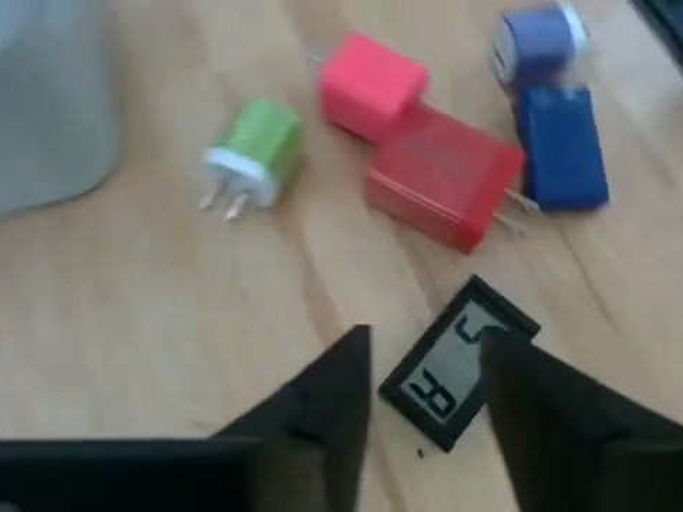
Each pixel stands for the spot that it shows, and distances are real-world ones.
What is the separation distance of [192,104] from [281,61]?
52mm

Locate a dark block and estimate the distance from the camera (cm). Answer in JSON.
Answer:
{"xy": [457, 373], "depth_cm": 18.2}

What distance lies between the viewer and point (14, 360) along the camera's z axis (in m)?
0.202

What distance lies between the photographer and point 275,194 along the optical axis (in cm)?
21.2

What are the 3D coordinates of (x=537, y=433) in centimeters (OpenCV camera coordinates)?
(3.2, 2.9, 7.3)

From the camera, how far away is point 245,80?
0.250 meters

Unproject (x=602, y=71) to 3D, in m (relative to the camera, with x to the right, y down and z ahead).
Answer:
(0.149, -0.105, 0.249)

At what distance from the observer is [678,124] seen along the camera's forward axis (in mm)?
237

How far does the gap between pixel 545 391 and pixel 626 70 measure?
0.257 metres

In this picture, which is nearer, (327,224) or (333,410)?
(333,410)

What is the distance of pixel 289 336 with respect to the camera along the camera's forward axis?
20.3cm

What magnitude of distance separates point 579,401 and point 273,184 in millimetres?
163

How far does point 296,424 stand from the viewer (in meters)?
0.062

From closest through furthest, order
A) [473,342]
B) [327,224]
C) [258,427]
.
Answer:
[258,427] < [473,342] < [327,224]

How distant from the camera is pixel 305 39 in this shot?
0.259 metres

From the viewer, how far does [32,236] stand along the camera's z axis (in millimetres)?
221

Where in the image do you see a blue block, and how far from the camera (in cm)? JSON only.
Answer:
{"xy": [559, 142], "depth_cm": 21.3}

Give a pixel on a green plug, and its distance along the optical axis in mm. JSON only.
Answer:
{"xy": [253, 150], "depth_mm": 199}

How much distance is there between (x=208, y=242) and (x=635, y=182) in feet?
0.708

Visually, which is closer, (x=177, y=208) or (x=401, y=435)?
(x=401, y=435)
